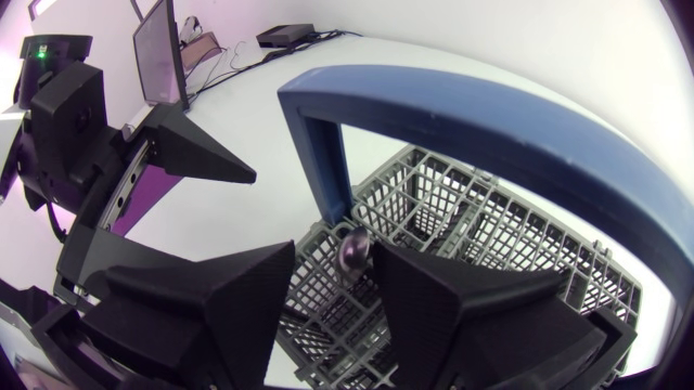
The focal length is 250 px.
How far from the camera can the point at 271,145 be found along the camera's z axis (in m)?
0.40

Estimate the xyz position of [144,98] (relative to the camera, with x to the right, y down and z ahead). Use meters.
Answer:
(-0.961, -0.423, 0.902)

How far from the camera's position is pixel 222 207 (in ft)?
1.10

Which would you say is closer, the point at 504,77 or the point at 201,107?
the point at 504,77

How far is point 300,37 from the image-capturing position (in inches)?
28.84

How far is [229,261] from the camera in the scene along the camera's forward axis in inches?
2.37

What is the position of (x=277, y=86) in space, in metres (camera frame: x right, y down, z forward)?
(-0.146, -0.236, 0.558)

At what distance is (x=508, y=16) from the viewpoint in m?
0.33

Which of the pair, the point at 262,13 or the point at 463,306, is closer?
the point at 463,306

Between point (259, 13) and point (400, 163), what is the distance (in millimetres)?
1235

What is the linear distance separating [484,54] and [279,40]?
25.94 inches

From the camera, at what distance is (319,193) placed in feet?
0.37

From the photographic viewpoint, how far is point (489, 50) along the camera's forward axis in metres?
0.43

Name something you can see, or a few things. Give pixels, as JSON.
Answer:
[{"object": "blue handle", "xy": [455, 108]}]

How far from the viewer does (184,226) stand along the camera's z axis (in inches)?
12.91

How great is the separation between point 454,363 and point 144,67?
4.053ft

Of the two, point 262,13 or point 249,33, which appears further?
point 249,33

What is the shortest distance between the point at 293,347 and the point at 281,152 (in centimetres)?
32.0
